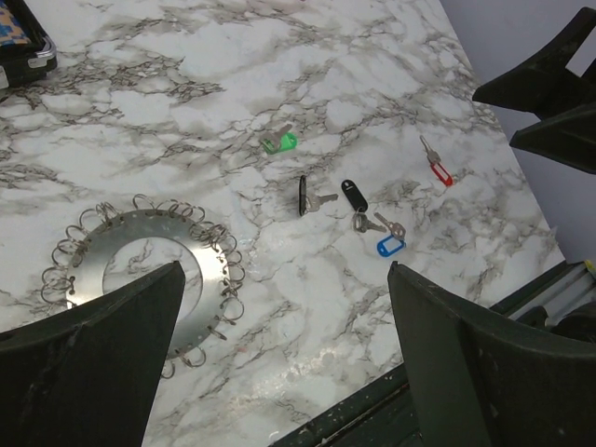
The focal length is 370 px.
For the fingers to line up with the black tag at column 350, row 190, the hand should shift 7 cm right.
The photo places the silver key at column 396, row 228 at a depth of 49 cm.
The scene depth at the black tag at column 350, row 190 is 47 cm.
